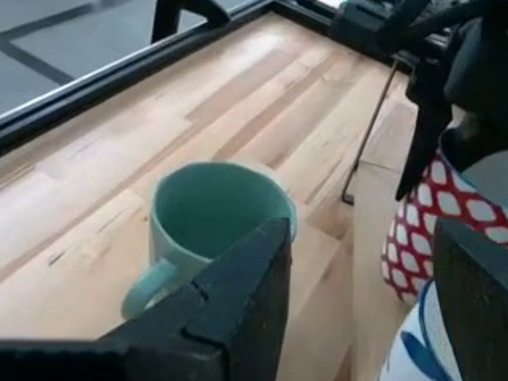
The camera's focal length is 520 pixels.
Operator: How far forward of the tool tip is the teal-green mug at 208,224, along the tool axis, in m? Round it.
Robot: approx. 0.23 meters
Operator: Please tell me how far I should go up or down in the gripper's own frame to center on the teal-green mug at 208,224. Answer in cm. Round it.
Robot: 12 centimeters down
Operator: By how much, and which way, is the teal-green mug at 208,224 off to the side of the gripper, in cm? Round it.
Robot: 9 centimeters to the left
